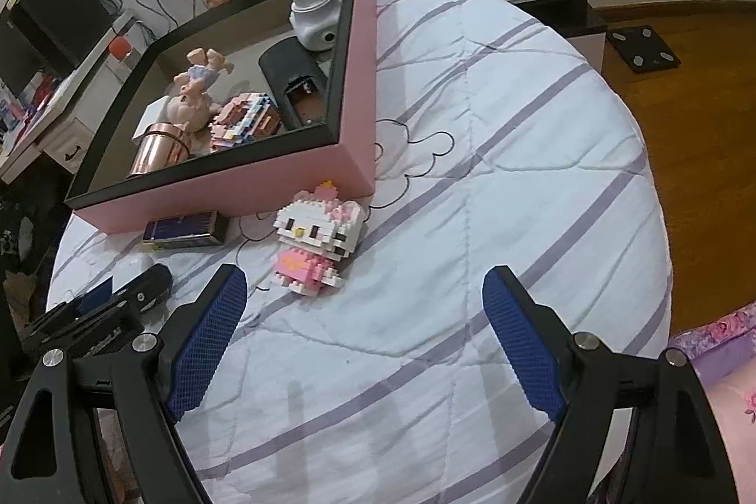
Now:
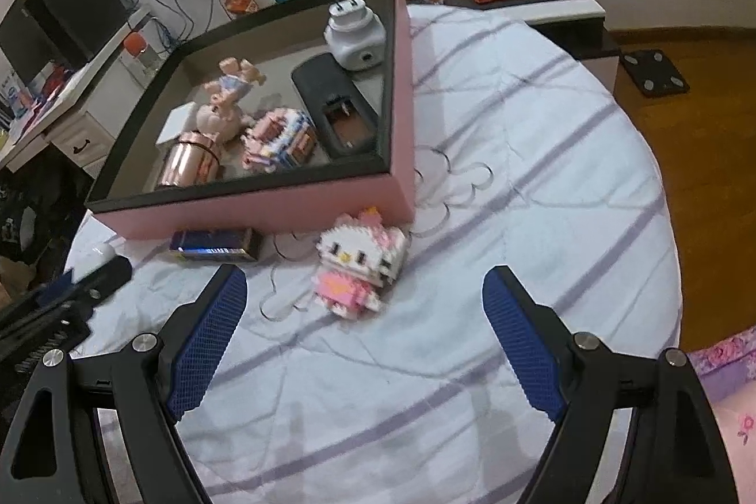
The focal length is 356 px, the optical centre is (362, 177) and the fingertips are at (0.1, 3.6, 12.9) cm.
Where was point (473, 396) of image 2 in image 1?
[437, 376]
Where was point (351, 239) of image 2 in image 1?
[305, 213]
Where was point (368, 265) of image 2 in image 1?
[321, 239]
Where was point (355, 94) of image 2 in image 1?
[317, 73]
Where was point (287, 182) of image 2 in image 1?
[241, 160]
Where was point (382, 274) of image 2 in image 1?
[337, 247]
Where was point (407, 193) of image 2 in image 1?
[361, 164]
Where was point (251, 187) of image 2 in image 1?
[210, 168]
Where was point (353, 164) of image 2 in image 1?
[300, 136]
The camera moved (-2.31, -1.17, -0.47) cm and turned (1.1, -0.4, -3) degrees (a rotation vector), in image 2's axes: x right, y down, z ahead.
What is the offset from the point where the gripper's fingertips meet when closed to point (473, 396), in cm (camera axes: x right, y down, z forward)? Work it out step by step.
In image 1: (437, 376)
Lens distortion: too large to triangulate
Depth ≈ 13.7 cm
Right of the camera ≈ 5.2 cm
Down from the camera ≈ 10.2 cm
Offset = (right, down, depth) - fingertips = (5.2, 10.2, 13.7) - (0.1, 3.6, 12.9) = (5.1, 6.6, 0.8) cm
Between the fingers? no
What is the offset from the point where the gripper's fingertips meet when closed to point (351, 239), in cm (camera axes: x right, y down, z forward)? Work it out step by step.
In image 1: (305, 213)
Lens distortion: small
Without the rotation = (305, 213) rotated by (-1.1, 0.4, 3) degrees = (305, 217)
Parallax in x = 305 - 351 = -46 px
Pixels from centre = 305 - 362 = -57 px
Depth = (focal length * move right - pixels from centre * move ahead) / parallax = (356 * (-2.31) - (-57) * (-0.47)) / (-46) = (-822.36 - 26.79) / (-46) = -849.15 / (-46) = 18.5 cm
Right of the camera = (x - centre x) * depth / focal length = (351 - 362) * 18.5 / 356 = -0.6 cm
Down from the camera = (y - centre y) * depth / focal length = (239 - 177) * 18.5 / 356 = 3.2 cm
Offset = (right, down, depth) - fingertips = (-0.6, 3.2, 18.5) - (0.1, 3.6, 12.9) = (-0.7, -0.4, 5.6) cm
Between the fingers? no
